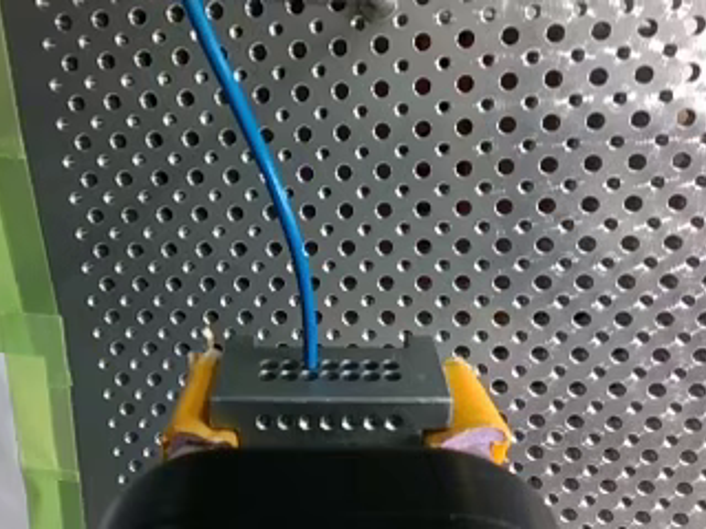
which one closer to camera, the point at [563, 479] or the point at [614, 98]?
1) the point at [563, 479]
2) the point at [614, 98]
Answer: 2)
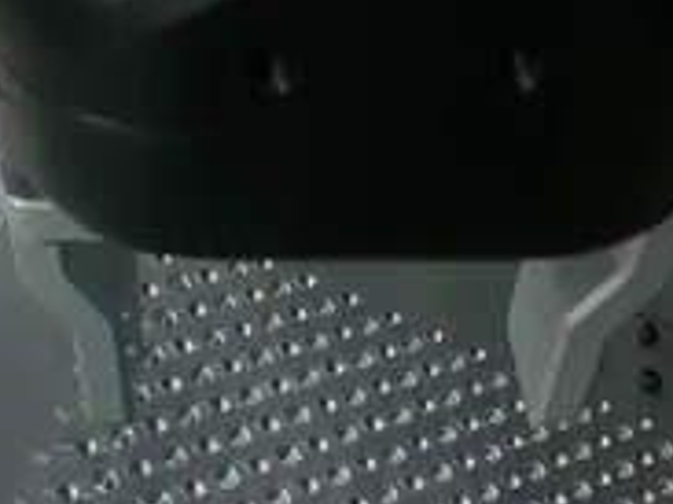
which one closer to camera, the point at [428, 377] or the point at [178, 413]?
1) the point at [428, 377]
2) the point at [178, 413]
Answer: 2)
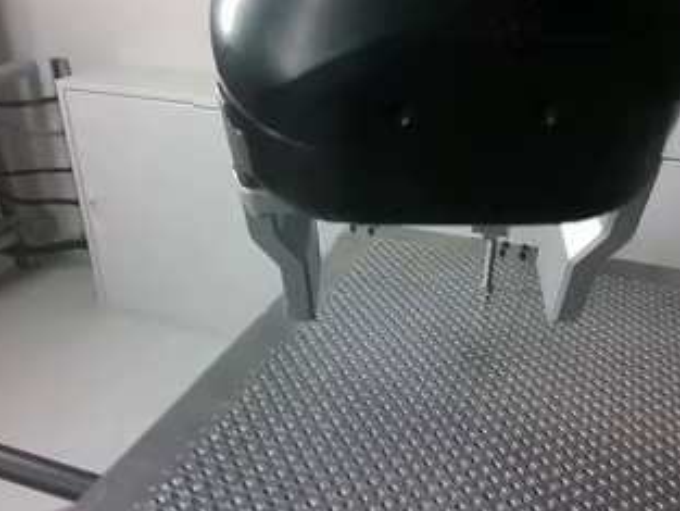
which one closer to camera, the point at [3, 118] or the point at [209, 164]?
1) the point at [3, 118]
2) the point at [209, 164]
Answer: 2)
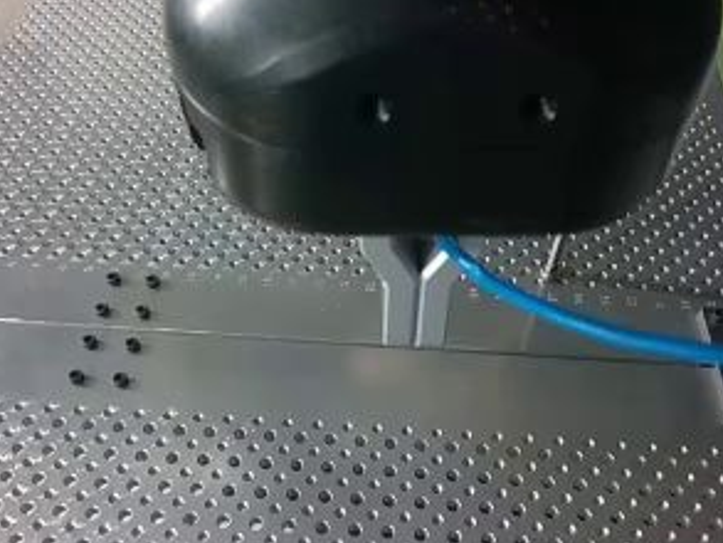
which one closer to camera, the point at [213, 294] or the point at [169, 443]?
1) the point at [213, 294]
2) the point at [169, 443]
Answer: 2)
